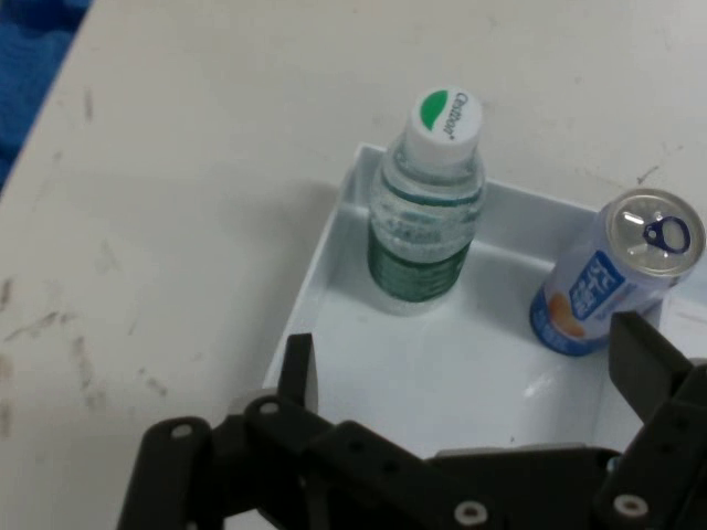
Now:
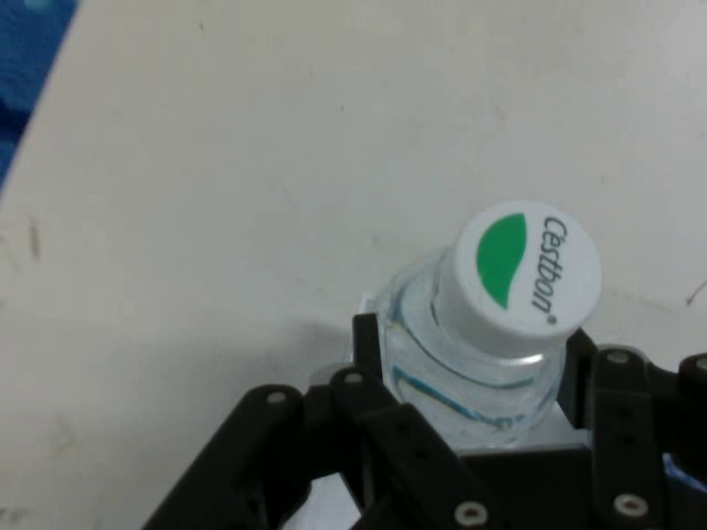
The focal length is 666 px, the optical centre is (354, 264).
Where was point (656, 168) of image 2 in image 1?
[625, 68]
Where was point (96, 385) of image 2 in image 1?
[137, 224]
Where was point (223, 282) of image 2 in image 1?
[243, 147]
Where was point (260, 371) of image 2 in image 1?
[272, 220]
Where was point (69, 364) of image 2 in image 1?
[114, 206]
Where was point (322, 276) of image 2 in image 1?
[327, 147]
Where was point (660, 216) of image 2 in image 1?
[623, 109]
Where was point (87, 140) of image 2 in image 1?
[128, 24]
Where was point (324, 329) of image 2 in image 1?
[327, 189]
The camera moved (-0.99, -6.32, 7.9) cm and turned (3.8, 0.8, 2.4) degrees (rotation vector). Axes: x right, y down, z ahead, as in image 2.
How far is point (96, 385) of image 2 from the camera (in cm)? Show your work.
In image 1: (137, 224)
Lens distortion: small
Without the rotation = (137, 224) rotated by (-3.8, -0.8, -2.4) degrees = (126, 277)
Shift in y = 277 - 385 = -108 px
Pixels from centre = 277 - 264 = 13 px
Depth = (focal length * move down - pixels from centre * move ahead) / shift = (666 * (-6.32) - 13 * 7.9) / (-108) = (-4209.12 - 102.7) / (-108) = -4311.82 / (-108) = 39.9 cm
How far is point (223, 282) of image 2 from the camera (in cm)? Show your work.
In image 1: (243, 147)
Lens distortion: small
Without the rotation = (243, 147) rotated by (-3.8, -0.8, -2.4) degrees = (231, 197)
Shift in y = 197 - 282 = -85 px
Pixels from centre = 197 - 264 = -67 px
Depth = (focal length * move down - pixels from centre * move ahead) / shift = (666 * (-6.32) - (-67) * 7.9) / (-85) = (-4209.12 - (-529.3)) / (-85) = -3679.82 / (-85) = 43.3 cm
